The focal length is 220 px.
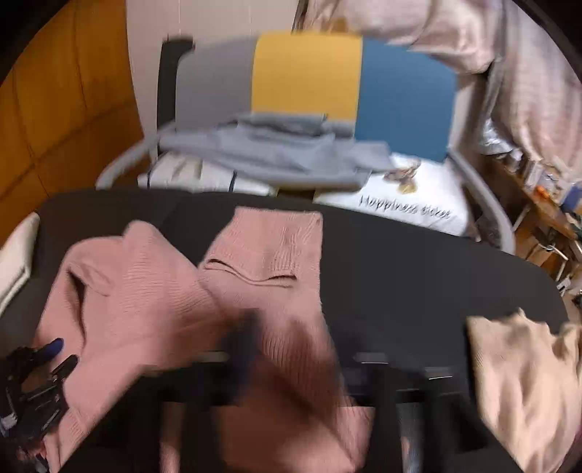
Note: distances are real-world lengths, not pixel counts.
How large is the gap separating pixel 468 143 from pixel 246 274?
123.5 centimetres

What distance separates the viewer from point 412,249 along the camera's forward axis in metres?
0.29

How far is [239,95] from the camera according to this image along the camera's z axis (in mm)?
662

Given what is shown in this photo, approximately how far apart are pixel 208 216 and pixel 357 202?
15.27 inches

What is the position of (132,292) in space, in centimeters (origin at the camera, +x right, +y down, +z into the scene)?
(-14.4, 3.4, 16.5)

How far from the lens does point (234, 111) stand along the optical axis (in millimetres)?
702

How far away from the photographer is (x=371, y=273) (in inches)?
10.27

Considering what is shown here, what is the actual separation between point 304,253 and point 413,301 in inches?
5.70

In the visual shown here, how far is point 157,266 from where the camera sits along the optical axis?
19.2cm

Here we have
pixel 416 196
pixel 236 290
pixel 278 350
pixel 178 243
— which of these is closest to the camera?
pixel 278 350

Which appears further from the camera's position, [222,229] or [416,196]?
[416,196]

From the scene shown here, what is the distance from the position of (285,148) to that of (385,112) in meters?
0.38

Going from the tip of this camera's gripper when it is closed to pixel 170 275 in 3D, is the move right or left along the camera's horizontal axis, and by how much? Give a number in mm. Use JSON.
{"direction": "left", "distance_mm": 117}

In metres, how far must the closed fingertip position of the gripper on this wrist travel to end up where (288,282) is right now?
0.07

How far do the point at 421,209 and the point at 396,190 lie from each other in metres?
0.09

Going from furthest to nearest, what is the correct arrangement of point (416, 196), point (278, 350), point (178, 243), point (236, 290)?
point (416, 196)
point (178, 243)
point (236, 290)
point (278, 350)

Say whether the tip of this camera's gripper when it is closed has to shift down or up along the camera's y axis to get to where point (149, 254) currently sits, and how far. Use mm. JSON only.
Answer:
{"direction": "up", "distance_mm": 37}

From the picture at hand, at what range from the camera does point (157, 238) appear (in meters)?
0.22

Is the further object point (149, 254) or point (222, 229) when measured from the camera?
point (222, 229)

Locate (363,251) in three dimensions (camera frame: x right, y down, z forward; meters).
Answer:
(0.095, -0.005, 0.283)

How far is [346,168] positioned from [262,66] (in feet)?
1.67

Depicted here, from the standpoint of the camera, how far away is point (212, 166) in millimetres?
603

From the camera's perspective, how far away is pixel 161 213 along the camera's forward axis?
338 millimetres

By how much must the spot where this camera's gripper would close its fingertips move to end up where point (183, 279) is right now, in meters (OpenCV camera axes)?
(-0.105, -0.013, 0.070)

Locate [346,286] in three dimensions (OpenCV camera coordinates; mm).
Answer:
(64, 36, 250)

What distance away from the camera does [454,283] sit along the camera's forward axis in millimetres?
249

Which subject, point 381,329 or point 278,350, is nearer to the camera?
point 278,350
